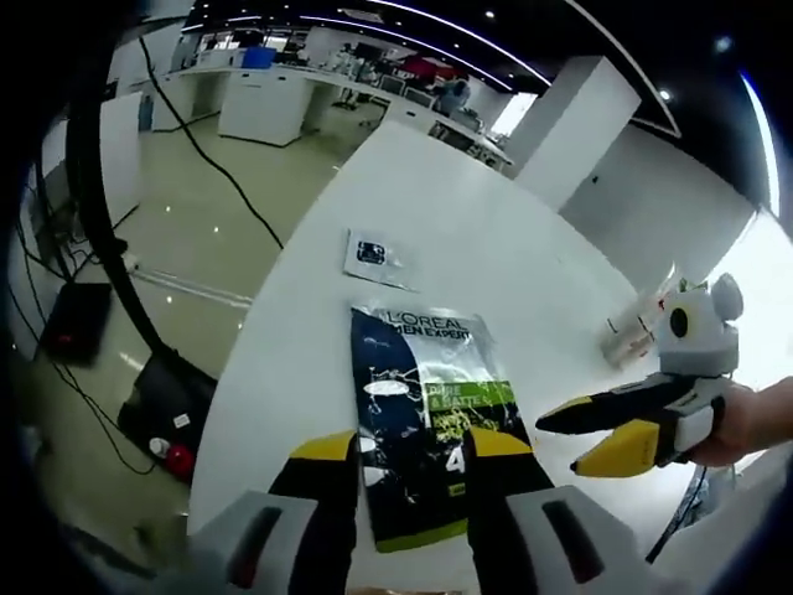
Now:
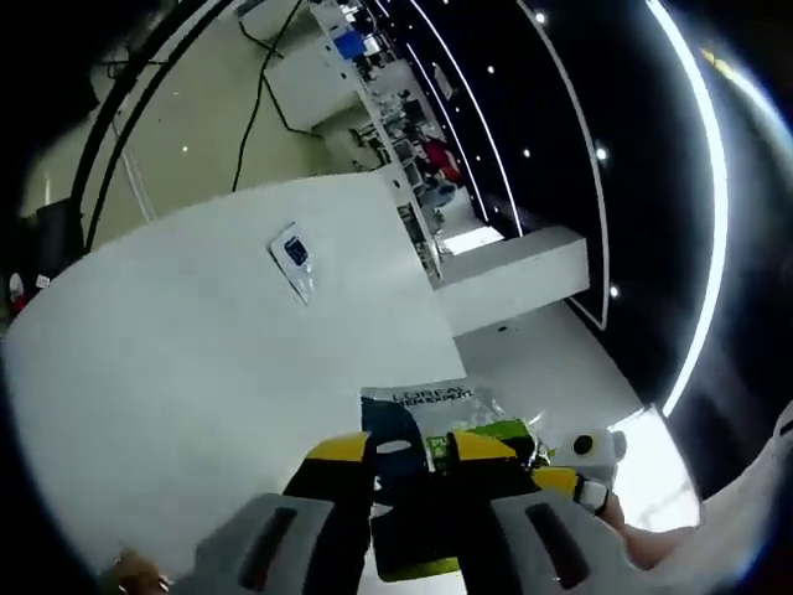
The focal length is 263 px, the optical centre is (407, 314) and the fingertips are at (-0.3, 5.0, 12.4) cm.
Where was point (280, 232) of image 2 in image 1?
[345, 250]
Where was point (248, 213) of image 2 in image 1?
[310, 249]
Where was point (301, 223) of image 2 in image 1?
[356, 226]
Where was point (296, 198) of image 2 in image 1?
[337, 206]
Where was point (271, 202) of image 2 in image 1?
[321, 226]
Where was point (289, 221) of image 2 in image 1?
[345, 233]
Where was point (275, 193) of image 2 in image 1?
[319, 214]
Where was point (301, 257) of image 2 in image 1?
[379, 254]
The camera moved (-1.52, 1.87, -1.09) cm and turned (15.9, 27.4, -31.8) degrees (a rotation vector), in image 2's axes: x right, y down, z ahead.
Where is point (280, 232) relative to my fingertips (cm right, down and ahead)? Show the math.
Match in image 1: (345, 250)
Lens distortion: too large to triangulate
Depth: about 18.1 cm
Right of the camera: about -10.0 cm
Down from the camera: about -6.4 cm
From the fingertips = (right, down, depth) - fingertips = (-10.0, -6.4, 18.1) - (-0.3, 5.0, 12.4) = (-9.7, -11.4, 5.7) cm
Between the fingers? no
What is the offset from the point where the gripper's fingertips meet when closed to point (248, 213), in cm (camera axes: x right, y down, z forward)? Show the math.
Match in image 1: (310, 249)
Lens distortion: too large to triangulate
Depth: about 14.6 cm
Right of the camera: about -10.9 cm
Down from the camera: about -6.9 cm
From the fingertips = (right, down, depth) - fingertips = (-10.9, -6.9, 14.6) - (-0.3, 5.0, 12.4) = (-10.6, -11.9, 2.2) cm
Between the fingers? no
